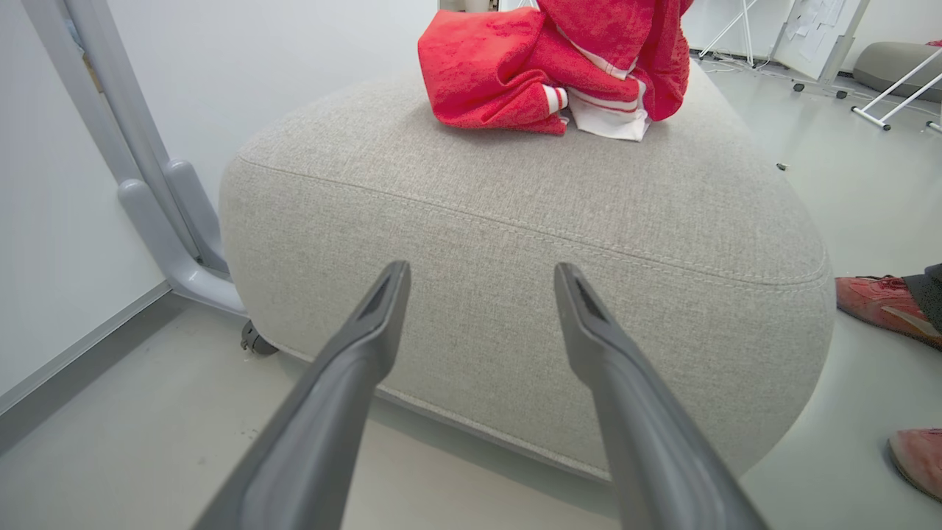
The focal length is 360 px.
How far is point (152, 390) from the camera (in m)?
0.472
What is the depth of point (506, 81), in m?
0.283
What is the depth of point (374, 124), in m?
0.327
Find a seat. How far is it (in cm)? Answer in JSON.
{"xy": [514, 206], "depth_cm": 25.8}
